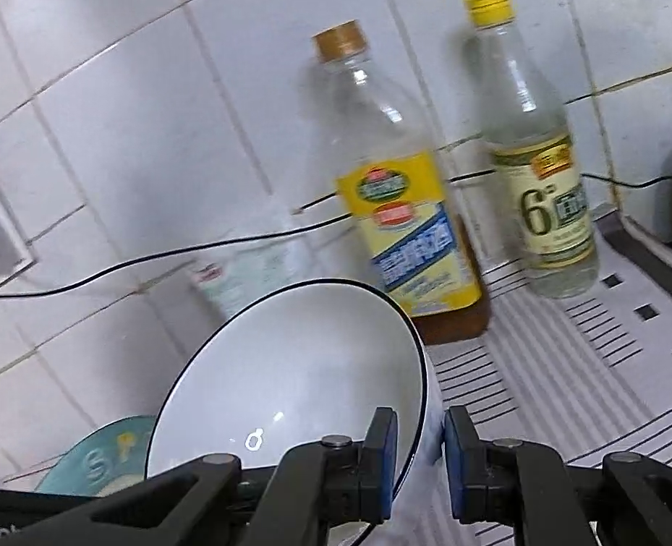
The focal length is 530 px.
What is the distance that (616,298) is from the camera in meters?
0.391

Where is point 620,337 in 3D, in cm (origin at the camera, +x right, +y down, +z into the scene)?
(20.7, 4.6, 35.6)

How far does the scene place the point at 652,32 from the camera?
1.339 feet

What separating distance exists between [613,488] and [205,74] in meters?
0.411

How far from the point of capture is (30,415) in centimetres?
52.4

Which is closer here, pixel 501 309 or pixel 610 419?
pixel 610 419

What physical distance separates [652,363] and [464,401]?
0.450 feet

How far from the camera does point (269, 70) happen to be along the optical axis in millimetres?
409

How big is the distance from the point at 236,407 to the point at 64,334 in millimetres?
374

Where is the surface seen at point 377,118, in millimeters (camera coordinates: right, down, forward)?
(27, -107, 365)

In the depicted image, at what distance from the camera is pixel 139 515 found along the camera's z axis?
0.250 feet

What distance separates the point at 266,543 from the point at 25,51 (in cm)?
45.8

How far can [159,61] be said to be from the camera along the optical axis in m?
0.395

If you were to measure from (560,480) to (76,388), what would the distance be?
54.4 centimetres

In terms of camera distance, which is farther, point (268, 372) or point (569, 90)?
point (569, 90)

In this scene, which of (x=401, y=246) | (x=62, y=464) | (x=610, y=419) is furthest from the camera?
(x=62, y=464)

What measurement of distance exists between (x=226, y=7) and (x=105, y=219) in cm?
20.5

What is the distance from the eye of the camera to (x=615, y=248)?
444mm

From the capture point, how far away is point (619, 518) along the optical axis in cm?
7.1

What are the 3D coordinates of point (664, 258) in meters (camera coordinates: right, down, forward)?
(0.281, -0.015, 0.405)

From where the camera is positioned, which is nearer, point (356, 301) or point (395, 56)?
point (356, 301)

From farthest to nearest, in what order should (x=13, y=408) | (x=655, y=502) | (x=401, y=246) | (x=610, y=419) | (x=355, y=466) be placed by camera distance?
1. (x=13, y=408)
2. (x=401, y=246)
3. (x=610, y=419)
4. (x=355, y=466)
5. (x=655, y=502)

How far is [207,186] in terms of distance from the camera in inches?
17.52
